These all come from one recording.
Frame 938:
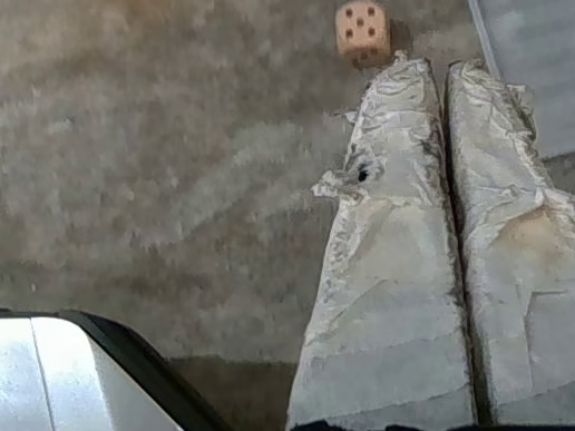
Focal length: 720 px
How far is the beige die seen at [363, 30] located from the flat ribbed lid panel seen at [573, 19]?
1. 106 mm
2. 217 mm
2.

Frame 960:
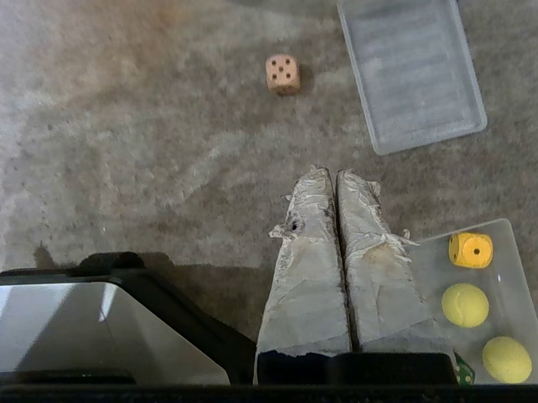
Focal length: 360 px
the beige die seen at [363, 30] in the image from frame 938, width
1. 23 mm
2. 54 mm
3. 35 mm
2.

